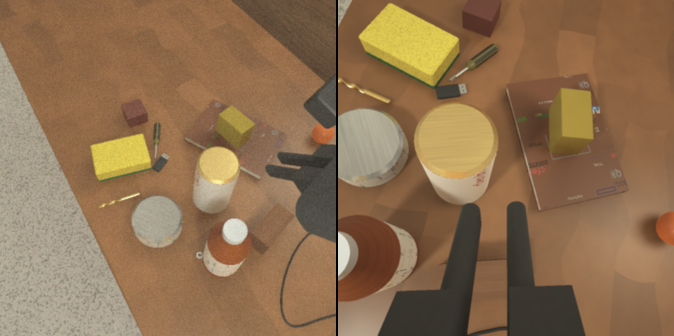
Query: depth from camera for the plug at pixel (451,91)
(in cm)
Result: 35.6 centimeters
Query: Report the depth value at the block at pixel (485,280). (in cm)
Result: 26.0 centimeters
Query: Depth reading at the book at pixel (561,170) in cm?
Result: 33.7 centimeters
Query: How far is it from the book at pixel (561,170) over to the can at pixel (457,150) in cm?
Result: 16.3 centimeters
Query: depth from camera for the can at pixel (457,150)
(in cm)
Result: 21.3 centimeters
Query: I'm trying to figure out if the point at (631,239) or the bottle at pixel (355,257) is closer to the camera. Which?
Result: The bottle at pixel (355,257)
